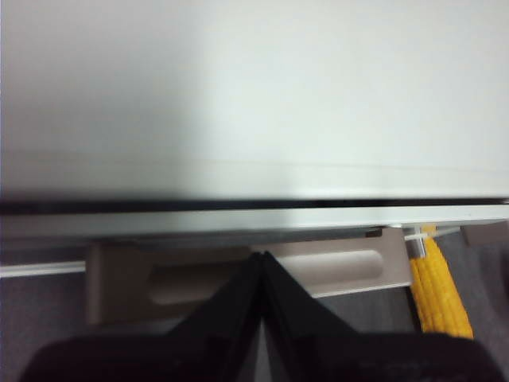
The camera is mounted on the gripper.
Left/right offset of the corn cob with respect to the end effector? Right 18.0 centimetres
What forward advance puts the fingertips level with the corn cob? Approximately 20.6 centimetres
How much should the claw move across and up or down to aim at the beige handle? Left 2.0 centimetres, down 0.9 centimetres
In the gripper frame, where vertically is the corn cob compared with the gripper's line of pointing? Down 15.1 centimetres
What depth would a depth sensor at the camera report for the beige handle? Approximately 13.5 centimetres
